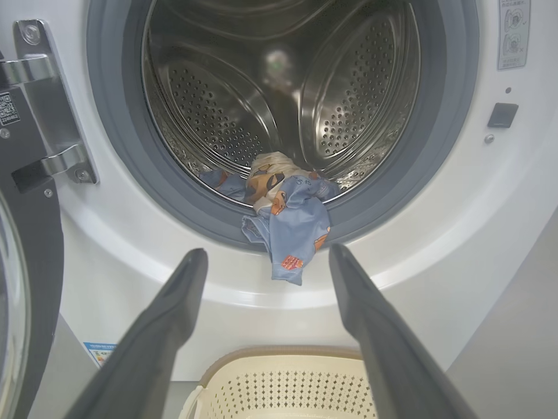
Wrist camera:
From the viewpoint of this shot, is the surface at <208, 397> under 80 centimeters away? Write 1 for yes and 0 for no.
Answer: 1
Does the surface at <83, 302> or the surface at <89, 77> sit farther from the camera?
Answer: The surface at <83, 302>
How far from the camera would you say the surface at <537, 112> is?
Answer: 26.3 centimeters
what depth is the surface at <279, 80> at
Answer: 59.2 centimeters
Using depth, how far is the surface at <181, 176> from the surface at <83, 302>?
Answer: 22.4 centimeters
